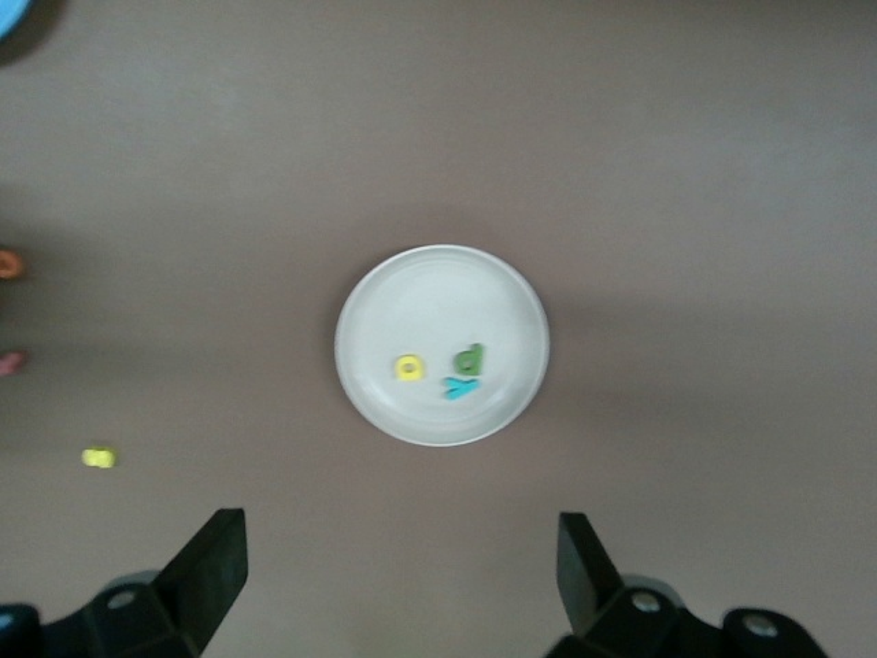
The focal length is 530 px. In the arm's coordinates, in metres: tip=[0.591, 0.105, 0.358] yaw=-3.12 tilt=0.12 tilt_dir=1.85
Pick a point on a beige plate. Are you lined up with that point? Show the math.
Beige plate: pixel (439, 295)
Going straight down, the gripper lands at: (415, 308)
Gap right in the picture ≈ 0.023 m
Gap up in the picture ≈ 0.013 m
Picture right, in the arm's axes = (cos(yaw), sin(yaw)) = (cos(-3.12), sin(-3.12)) = (-1.000, -0.022)
Picture up, in the arm's axes = (-sin(yaw), cos(yaw)) = (0.022, -1.000)
Move = gap right × picture right + gap up × picture up = 0.023 × (-1.000, -0.022) + 0.013 × (0.022, -1.000) = (-0.023, -0.014) m
Target = tip + move = (0.591, 0.105) + (-0.023, -0.014) = (0.568, 0.091) m
Length of the move = √((-0.023)² + (-0.014)²) = 0.027 m
Lined up (within 0.02 m)? 0.027 ≥ 0.02, so no
